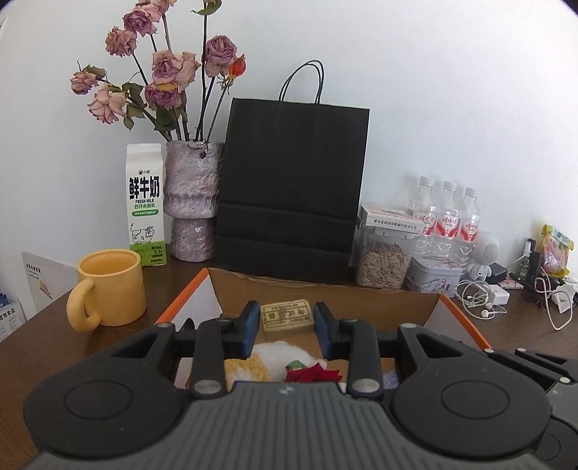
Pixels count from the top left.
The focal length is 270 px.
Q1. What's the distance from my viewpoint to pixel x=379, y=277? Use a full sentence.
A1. From where the picture was taken, pixel x=379, y=277 is about 48.8 centimetres away.

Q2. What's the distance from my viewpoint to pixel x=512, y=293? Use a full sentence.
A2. From where the picture was taken, pixel x=512, y=293 is about 49.6 centimetres away.

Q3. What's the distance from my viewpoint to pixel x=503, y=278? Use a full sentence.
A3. From where the picture was taken, pixel x=503, y=278 is about 53.1 centimetres away.

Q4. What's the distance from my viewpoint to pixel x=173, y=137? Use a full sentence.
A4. From where the picture was taken, pixel x=173, y=137 is about 48.9 centimetres away.

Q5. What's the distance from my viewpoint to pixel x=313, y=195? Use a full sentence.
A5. From where the picture was taken, pixel x=313, y=195 is about 46.6 centimetres away.

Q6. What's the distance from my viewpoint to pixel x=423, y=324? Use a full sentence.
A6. From where the picture was taken, pixel x=423, y=324 is about 34.4 centimetres away.

